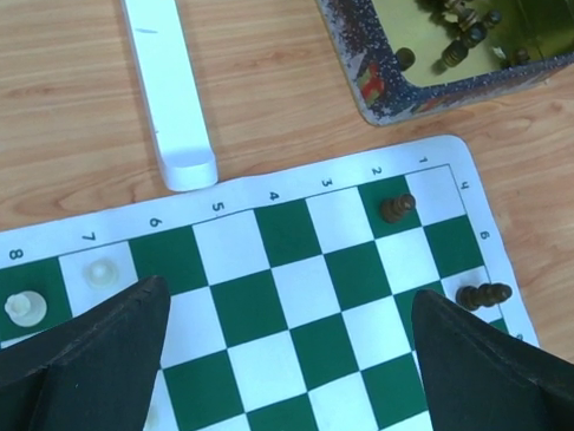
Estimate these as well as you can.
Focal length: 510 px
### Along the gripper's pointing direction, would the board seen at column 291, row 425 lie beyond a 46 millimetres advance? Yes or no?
no

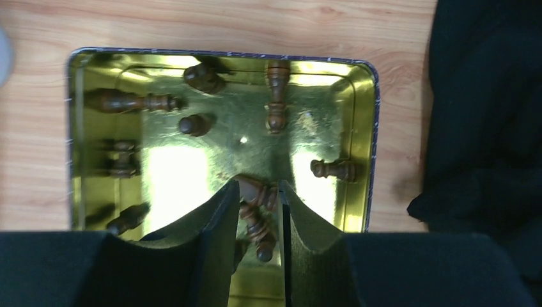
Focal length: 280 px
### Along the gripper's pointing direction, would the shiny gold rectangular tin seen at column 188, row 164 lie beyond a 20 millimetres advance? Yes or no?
yes

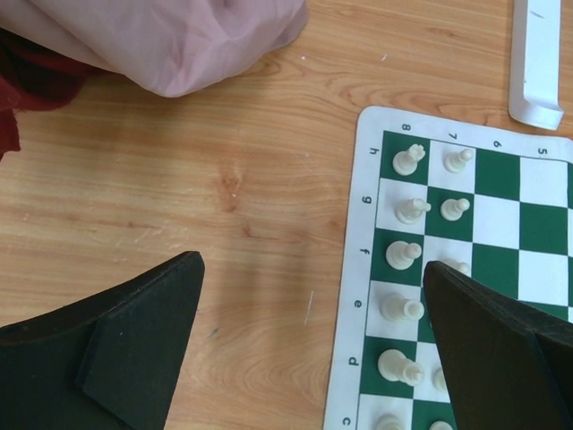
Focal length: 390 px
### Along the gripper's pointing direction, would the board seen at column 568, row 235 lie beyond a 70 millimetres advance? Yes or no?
yes

